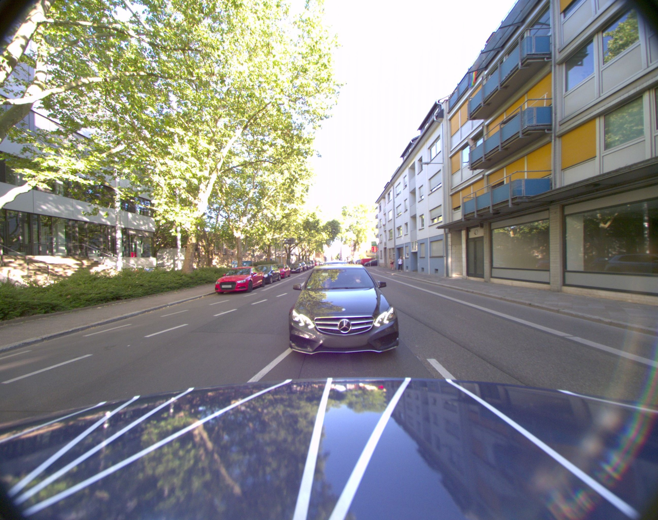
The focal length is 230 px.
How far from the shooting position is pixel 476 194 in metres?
11.5

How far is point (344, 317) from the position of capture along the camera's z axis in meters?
3.49

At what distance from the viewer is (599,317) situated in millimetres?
6085

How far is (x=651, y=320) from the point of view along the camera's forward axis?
18.3 ft

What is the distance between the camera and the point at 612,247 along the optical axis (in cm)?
1272

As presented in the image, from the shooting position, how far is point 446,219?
17.5 meters

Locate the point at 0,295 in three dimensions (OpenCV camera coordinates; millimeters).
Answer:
(-8921, 896, 6253)

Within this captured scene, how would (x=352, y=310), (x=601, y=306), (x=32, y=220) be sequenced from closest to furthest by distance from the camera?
(x=352, y=310)
(x=601, y=306)
(x=32, y=220)

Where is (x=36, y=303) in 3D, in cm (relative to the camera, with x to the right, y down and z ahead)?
(-888, 124, 698)

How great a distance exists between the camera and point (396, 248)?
31.9 metres

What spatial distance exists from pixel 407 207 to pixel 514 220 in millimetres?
16737

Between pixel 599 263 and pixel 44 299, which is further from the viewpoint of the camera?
pixel 599 263

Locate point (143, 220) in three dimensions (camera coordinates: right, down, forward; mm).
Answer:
(-21201, -4735, 26156)

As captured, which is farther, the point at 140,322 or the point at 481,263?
the point at 481,263

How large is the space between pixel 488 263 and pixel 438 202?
762 cm

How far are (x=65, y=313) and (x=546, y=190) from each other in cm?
1766

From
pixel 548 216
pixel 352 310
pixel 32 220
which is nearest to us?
pixel 352 310

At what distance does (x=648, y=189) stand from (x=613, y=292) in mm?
3084

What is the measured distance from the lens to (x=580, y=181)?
26.8ft

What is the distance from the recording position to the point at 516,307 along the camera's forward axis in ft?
26.3

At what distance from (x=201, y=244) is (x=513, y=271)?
147 ft

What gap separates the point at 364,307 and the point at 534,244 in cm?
1391

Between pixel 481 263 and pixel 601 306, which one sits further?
pixel 481 263
